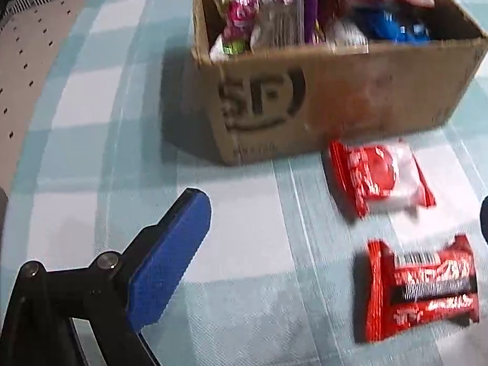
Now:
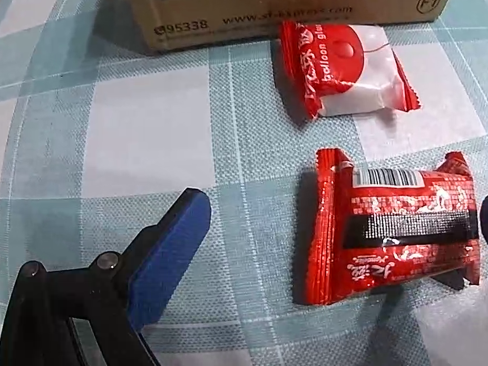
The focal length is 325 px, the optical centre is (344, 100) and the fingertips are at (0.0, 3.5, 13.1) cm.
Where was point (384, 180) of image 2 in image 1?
[414, 260]
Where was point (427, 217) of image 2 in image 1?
[443, 282]
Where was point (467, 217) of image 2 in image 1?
[468, 280]
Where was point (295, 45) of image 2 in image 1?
[345, 165]
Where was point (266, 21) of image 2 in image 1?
[319, 141]
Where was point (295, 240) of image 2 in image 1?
[354, 301]
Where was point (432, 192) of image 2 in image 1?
[446, 265]
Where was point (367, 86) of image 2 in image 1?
[398, 193]
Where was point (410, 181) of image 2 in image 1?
[431, 259]
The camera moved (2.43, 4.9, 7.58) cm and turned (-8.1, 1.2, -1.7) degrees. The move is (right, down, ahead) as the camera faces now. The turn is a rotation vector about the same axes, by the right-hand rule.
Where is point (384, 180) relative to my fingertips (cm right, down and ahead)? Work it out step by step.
Same point in image 1: (414, 260)
Lens distortion: too large to triangulate
Estimated depth ≈ 14.4 cm
Right of the camera = (x - centre x) * depth / focal length = (384 - 344) * 14.4 / 325 = 1.8 cm
Down from the camera = (y - centre y) * depth / focal length = (180 - 100) * 14.4 / 325 = 3.5 cm
From the fingertips = (right, down, depth) - fingertips = (1.8, 3.5, 14.4) - (0.0, 3.5, 13.1) = (1.8, 0.0, 1.3) cm
Would the fingertips close on that exact spot? maybe
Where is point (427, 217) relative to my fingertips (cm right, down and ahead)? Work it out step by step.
Same point in image 1: (443, 282)
Lens distortion: too large to triangulate
Estimated depth ≈ 13.9 cm
Right of the camera ≈ 3.8 cm
Down from the camera ≈ 5.4 cm
From the fingertips = (right, down, depth) - fingertips = (3.8, 5.4, 13.9) - (0.0, 3.5, 13.1) = (3.8, 1.9, 0.8) cm
Would the fingertips close on that exact spot? no
